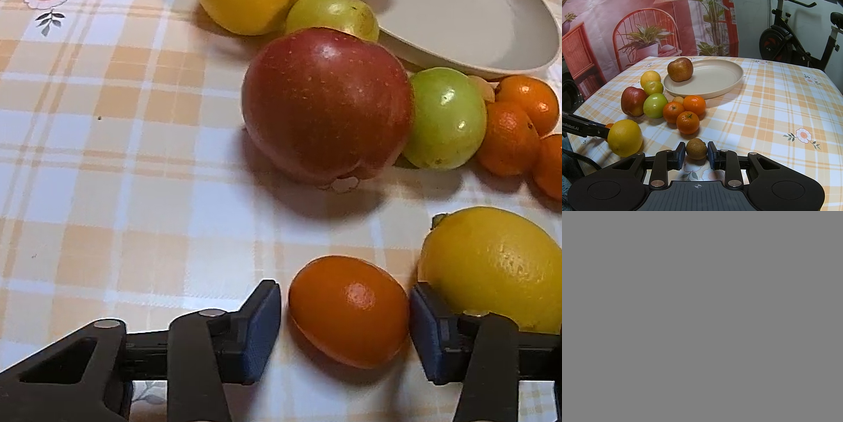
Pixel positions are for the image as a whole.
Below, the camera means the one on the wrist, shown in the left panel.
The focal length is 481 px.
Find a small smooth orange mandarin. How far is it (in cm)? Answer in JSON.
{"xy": [350, 311], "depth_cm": 14.1}
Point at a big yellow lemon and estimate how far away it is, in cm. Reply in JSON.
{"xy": [499, 267], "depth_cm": 14.6}
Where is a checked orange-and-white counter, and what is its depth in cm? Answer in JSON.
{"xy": [31, 104], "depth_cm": 18.7}
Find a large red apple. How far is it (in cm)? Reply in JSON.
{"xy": [325, 104], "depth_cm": 16.9}
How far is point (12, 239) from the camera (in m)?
0.15
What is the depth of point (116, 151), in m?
0.19
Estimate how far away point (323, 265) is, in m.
0.15
